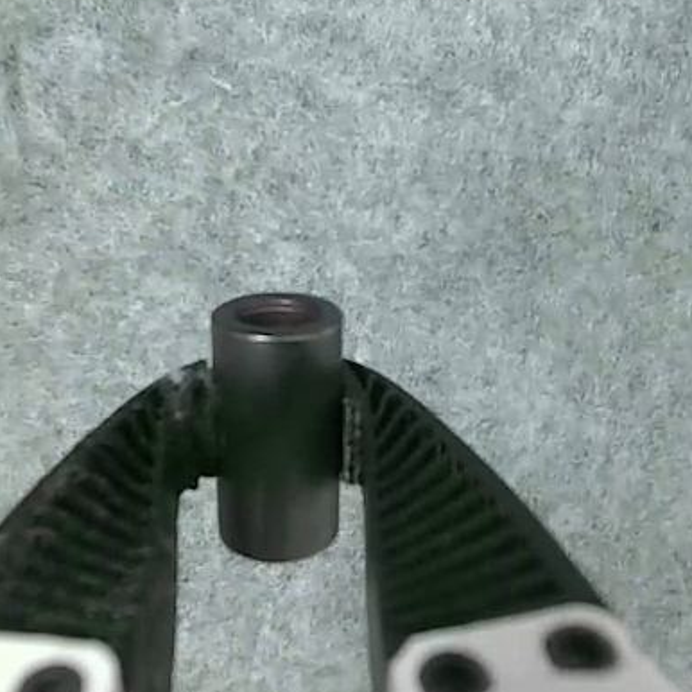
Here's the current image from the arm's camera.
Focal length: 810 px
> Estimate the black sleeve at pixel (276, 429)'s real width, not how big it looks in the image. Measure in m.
0.02 metres, roughly.
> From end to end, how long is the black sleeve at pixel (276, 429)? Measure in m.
0.04 metres, roughly.
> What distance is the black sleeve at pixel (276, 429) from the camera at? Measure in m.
0.12 metres.
